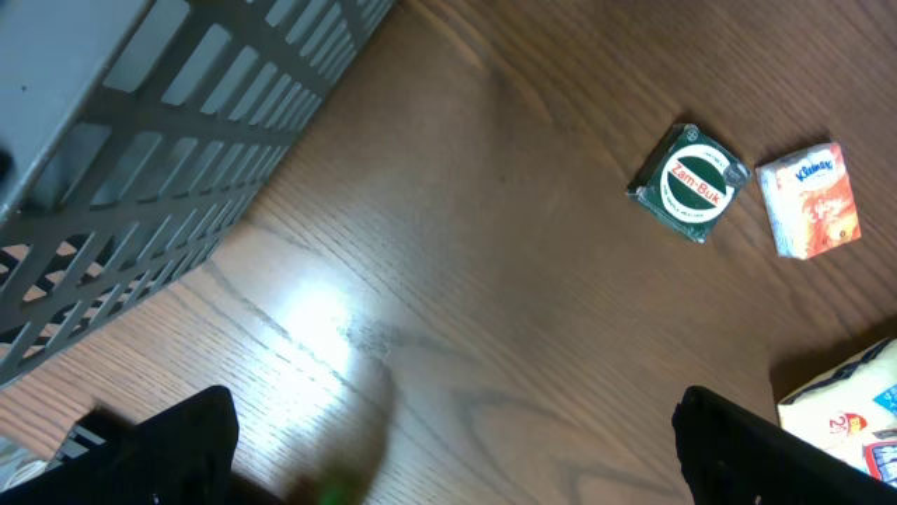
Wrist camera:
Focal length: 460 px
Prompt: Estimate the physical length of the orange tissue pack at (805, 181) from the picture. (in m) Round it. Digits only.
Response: 0.07

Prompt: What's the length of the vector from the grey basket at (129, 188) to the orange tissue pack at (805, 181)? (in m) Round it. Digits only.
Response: 0.40

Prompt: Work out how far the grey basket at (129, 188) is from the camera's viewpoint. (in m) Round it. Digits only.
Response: 0.15

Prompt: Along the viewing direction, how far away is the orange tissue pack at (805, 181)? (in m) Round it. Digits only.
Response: 0.32

